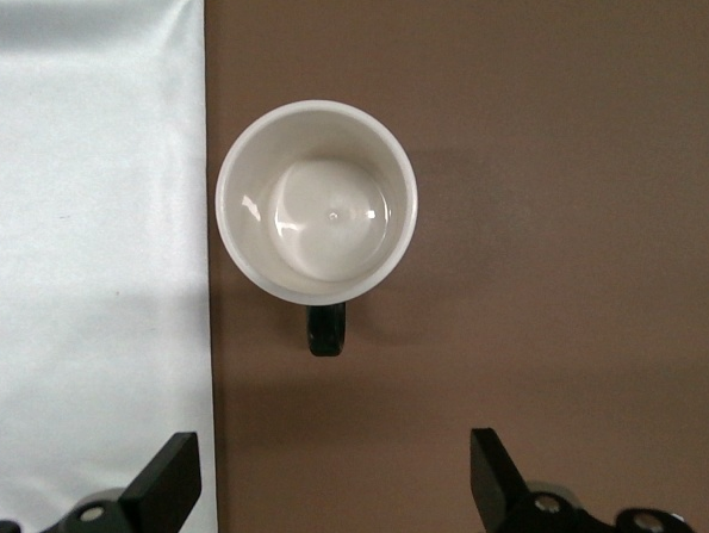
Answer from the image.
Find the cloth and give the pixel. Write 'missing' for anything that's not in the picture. (89,255)
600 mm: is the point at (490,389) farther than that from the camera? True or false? false
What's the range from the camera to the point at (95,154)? 306 mm
